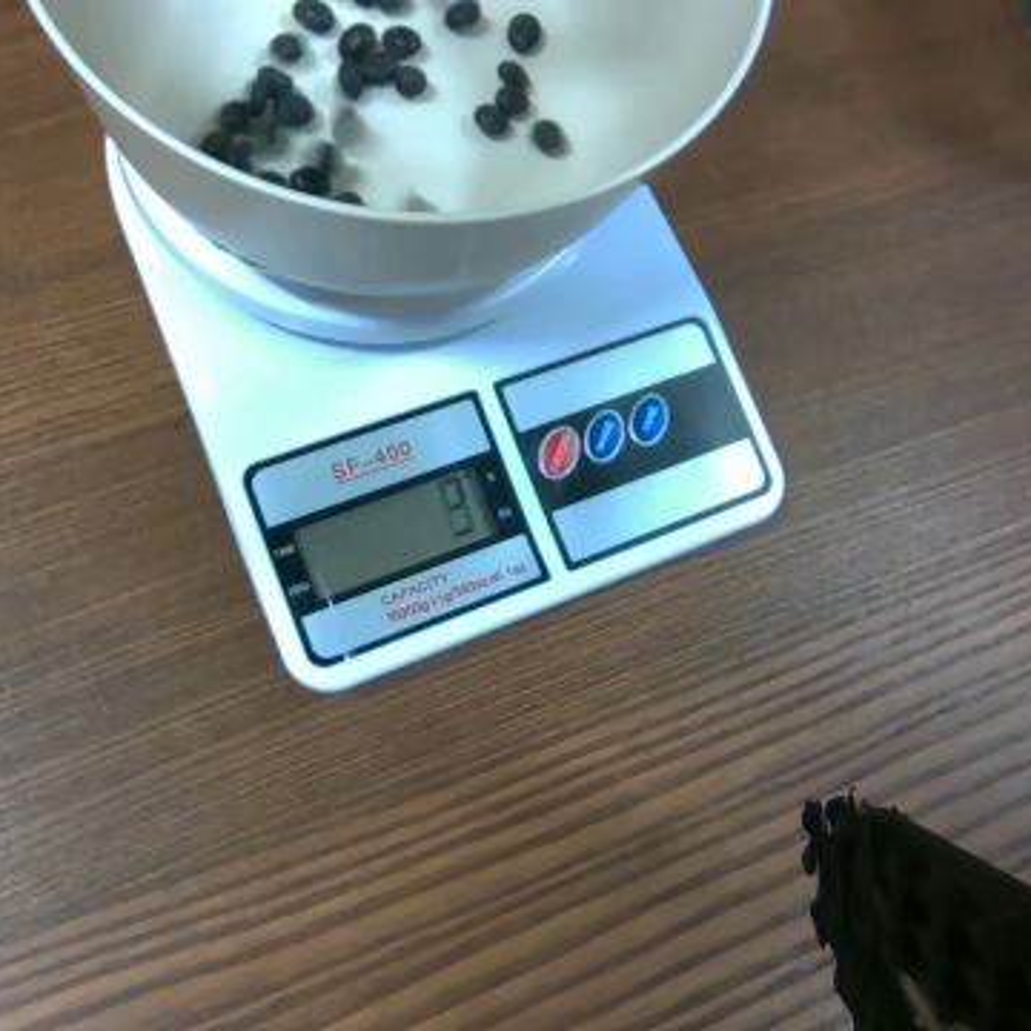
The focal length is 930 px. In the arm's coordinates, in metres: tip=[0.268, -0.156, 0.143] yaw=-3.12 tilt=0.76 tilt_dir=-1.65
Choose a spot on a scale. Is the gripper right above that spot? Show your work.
Scale: at (465, 473)
Spot straight below the gripper: (345, 823)
Error right in the picture ≈ 0.029 m
Error up in the picture ≈ 0.090 m
Picture right, in the arm's axes = (cos(yaw), sin(yaw)) = (cos(-3.12), sin(-3.12)) = (-1.000, -0.022)
Picture up, in the arm's axes = (-sin(yaw), cos(yaw)) = (0.022, -1.000)
Move = error right × picture right + error up × picture up = 0.029 × (-1.000, -0.022) + 0.090 × (0.022, -1.000) = (-0.027, -0.091) m
Target = tip + move = (0.268, -0.156) + (-0.027, -0.091) = (0.241, -0.247) m
Distance to move = √((-0.027)² + (-0.091)²) = 0.095 m
Lined up (within 0.02 m)? 0.095 ≥ 0.02, so no
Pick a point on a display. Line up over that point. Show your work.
Display: at (425, 519)
Spot straight below the gripper: (345, 823)
Error right in the picture ≈ 0.018 m
Error up in the picture ≈ 0.078 m
Picture right, in the arm's axes = (cos(yaw), sin(yaw)) = (cos(-3.12), sin(-3.12)) = (-1.000, -0.022)
Picture up, in the arm's axes = (-sin(yaw), cos(yaw)) = (0.022, -1.000)
Move = error right × picture right + error up × picture up = 0.018 × (-1.000, -0.022) + 0.078 × (0.022, -1.000) = (-0.016, -0.078) m
Target = tip + move = (0.268, -0.156) + (-0.016, -0.078) = (0.252, -0.234) m
Distance to move = √((-0.016)² + (-0.078)²) = 0.080 m
Lined up already (within 0.02 m)? 0.080 ≥ 0.02, so no
